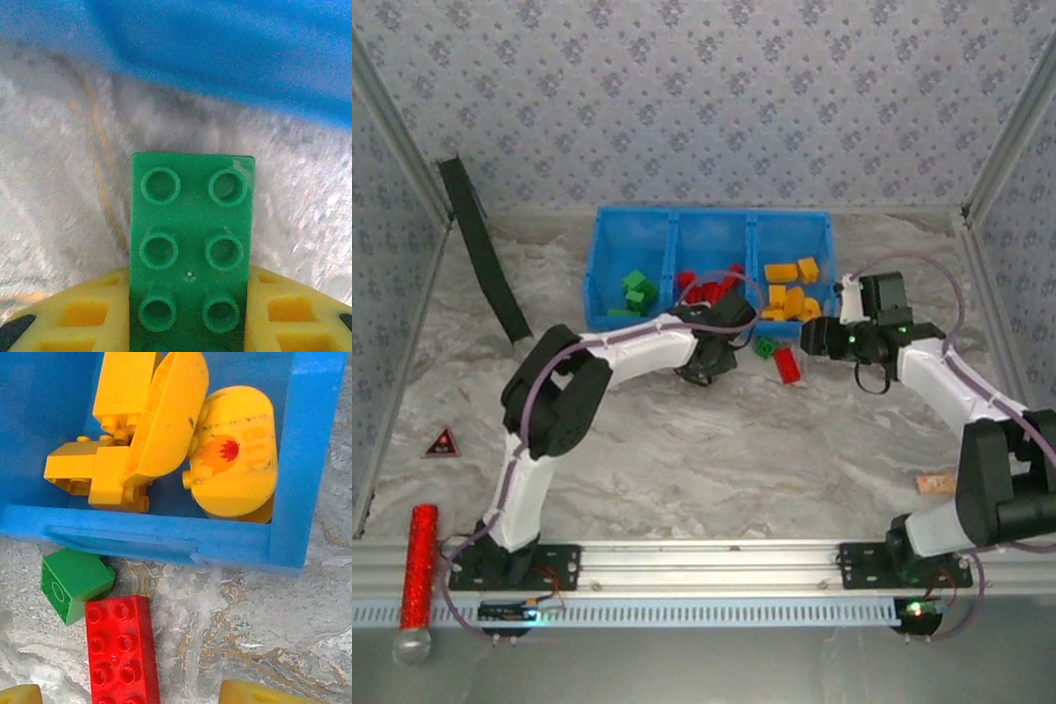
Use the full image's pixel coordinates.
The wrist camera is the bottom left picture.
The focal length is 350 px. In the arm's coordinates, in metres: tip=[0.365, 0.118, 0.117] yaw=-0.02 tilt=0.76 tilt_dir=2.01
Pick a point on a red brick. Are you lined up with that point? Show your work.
Red brick: pixel (121, 657)
Where the gripper would land if lowered vertically: (206, 672)
Error right in the image ≈ -0.039 m
Error up in the image ≈ 0.009 m
Image right, in the arm's axes = (cos(yaw), sin(yaw)) = (cos(-0.02), sin(-0.02)) = (1.000, -0.020)
Image up, in the arm's axes = (-sin(yaw), cos(yaw)) = (0.020, 1.000)
Move = error right × image right + error up × image up = -0.039 × (1.000, -0.020) + 0.009 × (0.020, 1.000) = (-0.039, 0.010) m
New position = tip + move = (0.365, 0.118) + (-0.039, 0.010) = (0.326, 0.128) m
Distance to move = √((-0.039)² + 0.010²) = 0.040 m
Lined up (within 0.02 m)? 0.040 ≥ 0.02, so no
